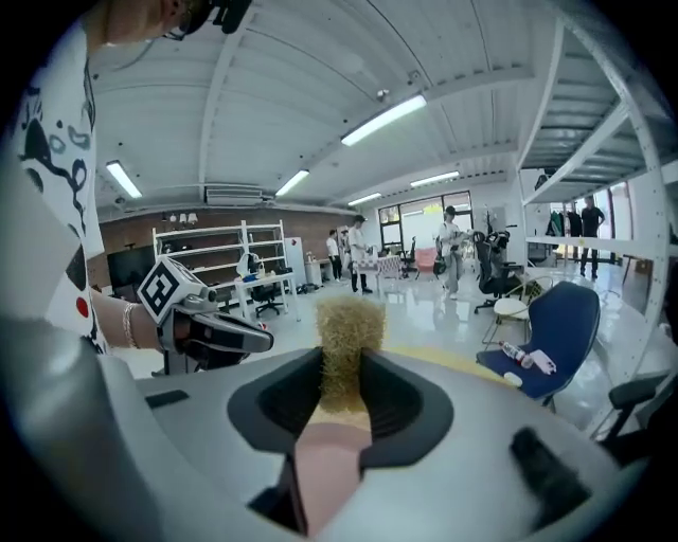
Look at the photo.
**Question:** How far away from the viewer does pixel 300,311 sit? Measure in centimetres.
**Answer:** Its depth is about 290.7 cm.

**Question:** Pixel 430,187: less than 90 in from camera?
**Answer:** no

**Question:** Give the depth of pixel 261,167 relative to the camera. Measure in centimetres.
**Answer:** Looks like 277.3 cm.

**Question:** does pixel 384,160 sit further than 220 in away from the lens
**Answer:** no

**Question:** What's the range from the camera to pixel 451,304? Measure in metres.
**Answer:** Roughly 2.375 m.

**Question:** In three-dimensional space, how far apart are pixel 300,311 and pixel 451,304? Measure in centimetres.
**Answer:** That's roughly 271.5 cm.

